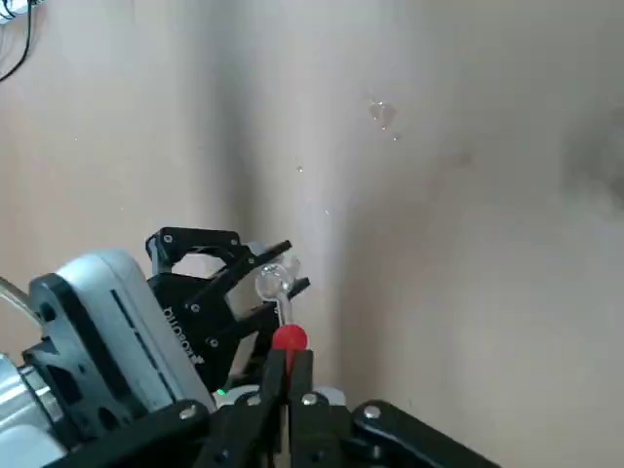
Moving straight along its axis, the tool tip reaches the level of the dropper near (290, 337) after 0.9 centimeters.
